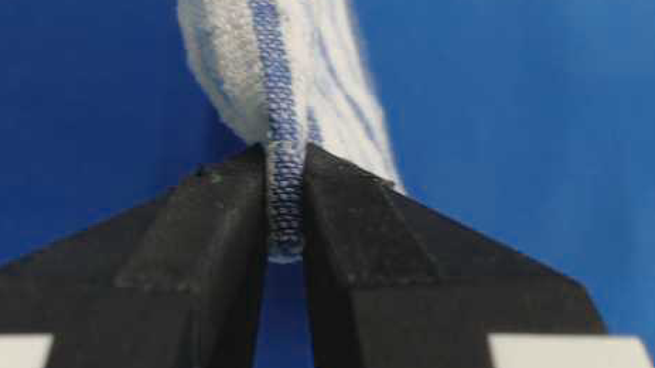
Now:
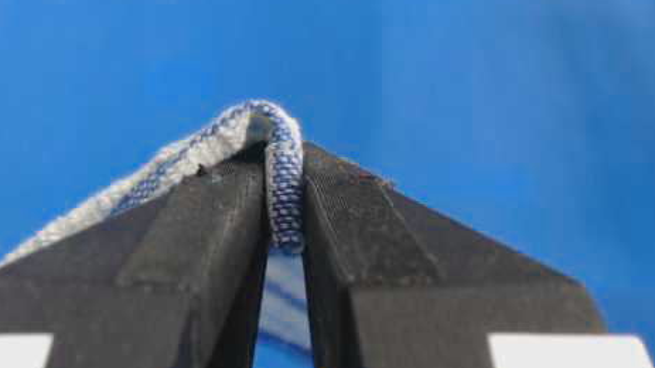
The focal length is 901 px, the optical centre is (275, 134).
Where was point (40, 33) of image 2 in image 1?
out of view
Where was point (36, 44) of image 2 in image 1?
out of view
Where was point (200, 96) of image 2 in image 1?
out of view
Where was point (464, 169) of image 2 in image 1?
out of view
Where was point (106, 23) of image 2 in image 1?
out of view
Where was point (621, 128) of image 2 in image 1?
out of view
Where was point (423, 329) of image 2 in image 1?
on the gripper
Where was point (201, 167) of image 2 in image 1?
moved
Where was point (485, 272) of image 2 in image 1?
on the gripper
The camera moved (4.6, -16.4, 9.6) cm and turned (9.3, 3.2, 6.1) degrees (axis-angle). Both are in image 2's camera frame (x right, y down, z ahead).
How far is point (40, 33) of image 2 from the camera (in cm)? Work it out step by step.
Match in image 1: out of view, so can't triangulate
Depth by eye ≈ 36.5 cm
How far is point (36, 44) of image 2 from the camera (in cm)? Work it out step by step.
Match in image 1: out of view, so can't triangulate
Depth by eye ≈ 36.2 cm
